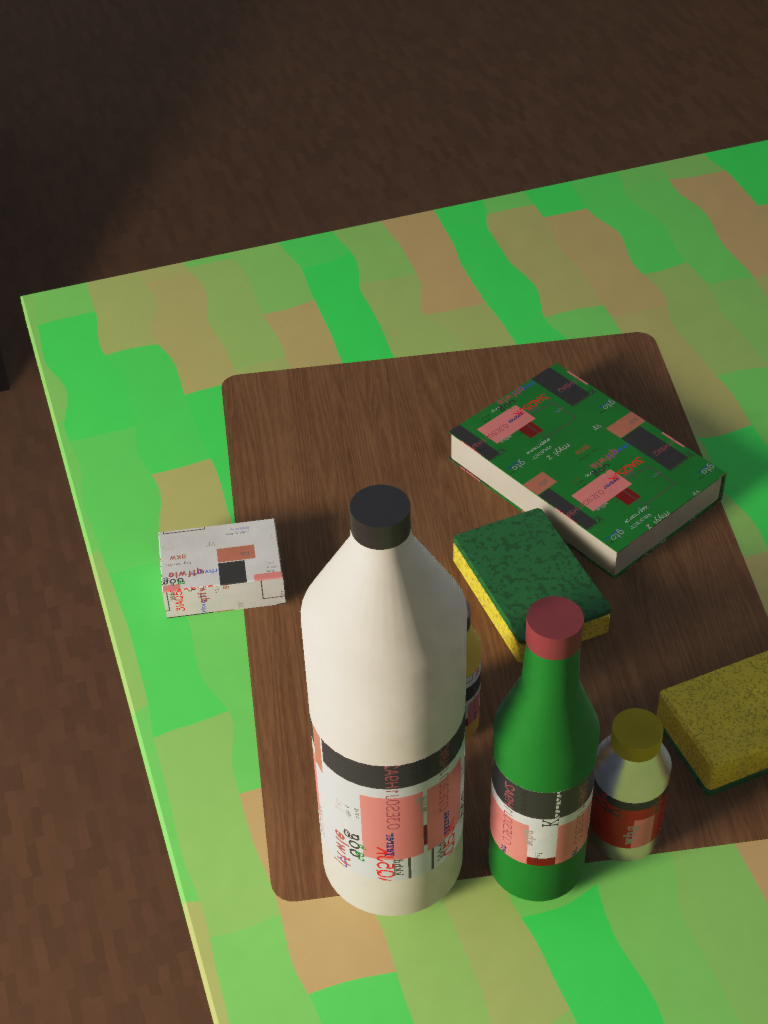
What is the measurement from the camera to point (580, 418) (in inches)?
49.30

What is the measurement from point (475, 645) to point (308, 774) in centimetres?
14.4

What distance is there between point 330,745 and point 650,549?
398 mm

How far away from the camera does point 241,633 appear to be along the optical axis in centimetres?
114.4

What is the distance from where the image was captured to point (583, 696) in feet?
2.898

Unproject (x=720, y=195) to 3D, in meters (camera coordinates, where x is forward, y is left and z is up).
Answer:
(1.511, -0.317, 0.298)

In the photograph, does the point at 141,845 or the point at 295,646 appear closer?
the point at 295,646

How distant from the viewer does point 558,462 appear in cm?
121.8

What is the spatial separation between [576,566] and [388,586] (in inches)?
14.54

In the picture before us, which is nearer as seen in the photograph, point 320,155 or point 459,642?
point 459,642

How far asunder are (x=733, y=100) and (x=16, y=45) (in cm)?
158.4

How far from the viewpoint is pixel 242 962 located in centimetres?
96.1

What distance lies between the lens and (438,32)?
3.589 meters

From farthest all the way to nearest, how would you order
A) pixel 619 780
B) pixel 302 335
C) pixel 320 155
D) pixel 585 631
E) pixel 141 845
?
1. pixel 320 155
2. pixel 141 845
3. pixel 302 335
4. pixel 585 631
5. pixel 619 780

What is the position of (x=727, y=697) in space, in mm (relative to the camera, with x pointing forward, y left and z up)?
(1050, -225, -121)

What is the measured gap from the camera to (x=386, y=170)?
126.22 inches

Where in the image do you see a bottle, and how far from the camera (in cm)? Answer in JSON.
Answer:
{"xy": [630, 787], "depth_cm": 95.0}

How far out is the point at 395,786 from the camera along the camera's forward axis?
0.884 m

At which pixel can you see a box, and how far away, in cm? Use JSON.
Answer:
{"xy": [221, 568], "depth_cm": 114.9}
